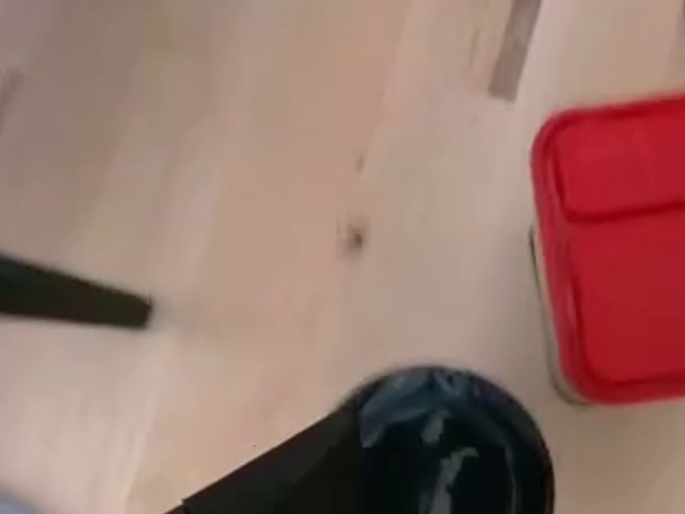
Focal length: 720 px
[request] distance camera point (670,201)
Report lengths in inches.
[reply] 5.6 in.
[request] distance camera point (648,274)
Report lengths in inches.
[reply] 5.5 in.
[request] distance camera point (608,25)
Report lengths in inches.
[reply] 9.4 in.
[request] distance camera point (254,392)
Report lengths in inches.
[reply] 9.5 in.
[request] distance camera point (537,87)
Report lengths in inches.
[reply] 9.4 in.
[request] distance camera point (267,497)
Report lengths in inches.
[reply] 3.0 in.
